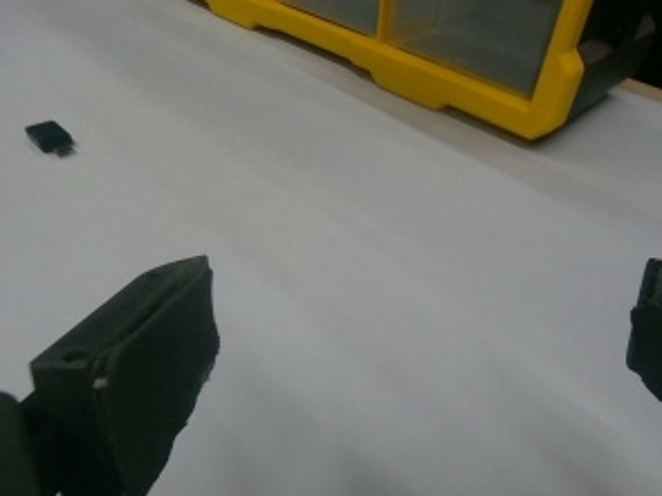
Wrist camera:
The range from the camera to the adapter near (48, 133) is 25.4 centimeters.
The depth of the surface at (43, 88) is 30.7 centimeters.
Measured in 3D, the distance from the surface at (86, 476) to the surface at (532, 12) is 27.8 centimeters.
